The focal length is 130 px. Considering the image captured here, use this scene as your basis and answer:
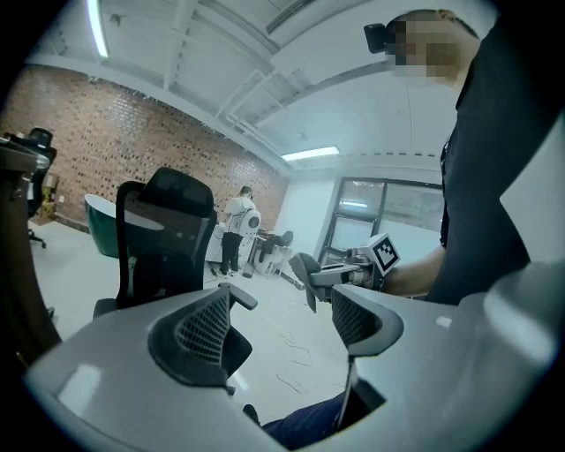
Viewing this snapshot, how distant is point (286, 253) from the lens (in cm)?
298.4

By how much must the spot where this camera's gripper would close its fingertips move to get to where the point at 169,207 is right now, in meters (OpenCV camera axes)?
(-0.522, -0.132, 0.386)

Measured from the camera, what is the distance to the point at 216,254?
2215 mm

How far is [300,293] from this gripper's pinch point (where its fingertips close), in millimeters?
2655

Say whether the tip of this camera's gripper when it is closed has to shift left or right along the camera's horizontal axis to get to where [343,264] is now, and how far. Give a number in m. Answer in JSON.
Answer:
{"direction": "right", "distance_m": 0.124}

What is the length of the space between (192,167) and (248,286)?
7.524ft

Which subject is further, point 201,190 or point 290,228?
point 290,228

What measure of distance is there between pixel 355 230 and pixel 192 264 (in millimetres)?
2768

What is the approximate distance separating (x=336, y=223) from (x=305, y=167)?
160.7cm

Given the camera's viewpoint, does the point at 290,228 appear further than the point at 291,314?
Yes

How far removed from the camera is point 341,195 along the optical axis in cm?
287.0

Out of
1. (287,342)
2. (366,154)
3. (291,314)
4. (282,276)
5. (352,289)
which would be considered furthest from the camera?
(282,276)

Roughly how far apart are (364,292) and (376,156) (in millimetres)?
3027

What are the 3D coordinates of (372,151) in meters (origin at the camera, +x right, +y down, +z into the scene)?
(1.685, -1.376, 2.052)

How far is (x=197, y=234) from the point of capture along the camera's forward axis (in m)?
0.65

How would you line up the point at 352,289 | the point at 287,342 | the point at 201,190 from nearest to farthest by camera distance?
the point at 352,289, the point at 201,190, the point at 287,342

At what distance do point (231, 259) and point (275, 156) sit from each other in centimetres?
251.2

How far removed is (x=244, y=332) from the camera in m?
1.09

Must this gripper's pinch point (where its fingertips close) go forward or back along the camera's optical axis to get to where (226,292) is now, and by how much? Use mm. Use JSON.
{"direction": "back", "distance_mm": 33}

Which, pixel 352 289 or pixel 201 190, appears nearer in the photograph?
pixel 352 289

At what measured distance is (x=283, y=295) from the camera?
84.96 inches

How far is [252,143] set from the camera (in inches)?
101.84

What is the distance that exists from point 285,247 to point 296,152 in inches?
76.60

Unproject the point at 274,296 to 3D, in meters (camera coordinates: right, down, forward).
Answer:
(-0.138, 1.183, 2.035)

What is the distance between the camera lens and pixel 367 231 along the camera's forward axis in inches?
93.82

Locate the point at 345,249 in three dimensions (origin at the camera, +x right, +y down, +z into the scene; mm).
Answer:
(1312, 522, 2599)

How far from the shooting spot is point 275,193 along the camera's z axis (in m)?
3.42
